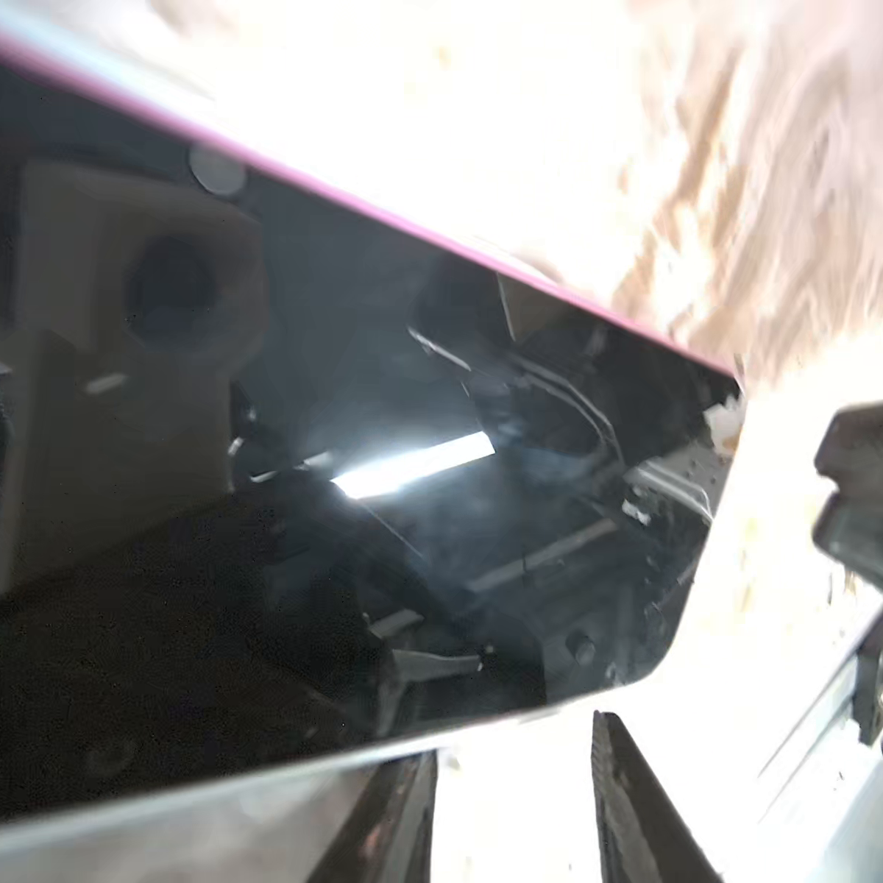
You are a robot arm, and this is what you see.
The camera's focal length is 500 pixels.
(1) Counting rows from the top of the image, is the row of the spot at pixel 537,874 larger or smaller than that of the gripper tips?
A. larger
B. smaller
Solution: A
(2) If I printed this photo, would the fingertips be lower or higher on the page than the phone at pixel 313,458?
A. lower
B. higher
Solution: A
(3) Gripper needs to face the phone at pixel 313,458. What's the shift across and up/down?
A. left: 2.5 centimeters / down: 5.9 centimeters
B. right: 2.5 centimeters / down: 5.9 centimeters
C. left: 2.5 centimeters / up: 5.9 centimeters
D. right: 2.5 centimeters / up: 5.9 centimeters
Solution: C
